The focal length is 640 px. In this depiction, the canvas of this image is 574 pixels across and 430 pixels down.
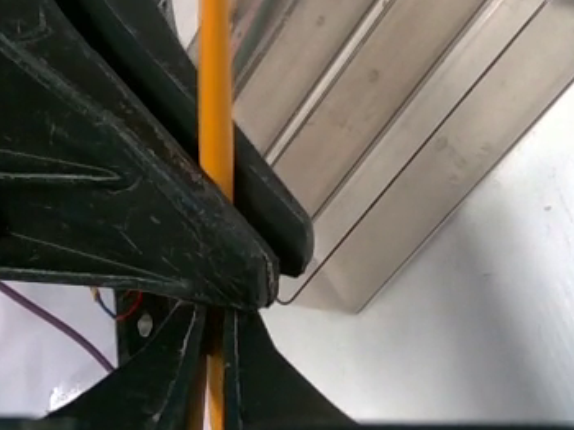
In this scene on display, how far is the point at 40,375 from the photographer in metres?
0.70

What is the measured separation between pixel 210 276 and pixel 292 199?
2.5 cm

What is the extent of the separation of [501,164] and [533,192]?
0.03 metres

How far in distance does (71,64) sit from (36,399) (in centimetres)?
66.6

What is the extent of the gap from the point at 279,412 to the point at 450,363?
0.29 m

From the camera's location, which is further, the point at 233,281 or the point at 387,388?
the point at 387,388

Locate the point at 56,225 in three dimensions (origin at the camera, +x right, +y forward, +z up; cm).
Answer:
(-5.2, 14.1, -0.2)

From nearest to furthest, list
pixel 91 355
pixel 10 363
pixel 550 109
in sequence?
pixel 550 109, pixel 91 355, pixel 10 363

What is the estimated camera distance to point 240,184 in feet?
0.43

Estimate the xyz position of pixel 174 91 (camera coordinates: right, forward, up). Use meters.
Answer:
(-0.024, 0.134, 0.026)

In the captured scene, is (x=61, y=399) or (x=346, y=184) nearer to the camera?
(x=346, y=184)

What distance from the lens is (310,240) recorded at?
0.443 ft

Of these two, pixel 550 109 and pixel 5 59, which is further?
pixel 550 109

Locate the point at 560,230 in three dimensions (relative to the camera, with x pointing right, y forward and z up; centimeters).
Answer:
(13.2, 31.9, -0.8)

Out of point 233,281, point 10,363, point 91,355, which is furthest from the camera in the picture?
point 10,363

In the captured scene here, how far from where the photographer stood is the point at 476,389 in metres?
0.33

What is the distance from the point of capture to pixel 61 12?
0.412 feet

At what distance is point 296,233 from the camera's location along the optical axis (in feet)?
0.43

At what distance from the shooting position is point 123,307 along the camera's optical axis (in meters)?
0.57

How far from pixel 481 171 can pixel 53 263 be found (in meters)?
0.27

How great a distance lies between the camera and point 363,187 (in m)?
0.41

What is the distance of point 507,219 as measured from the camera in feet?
1.11
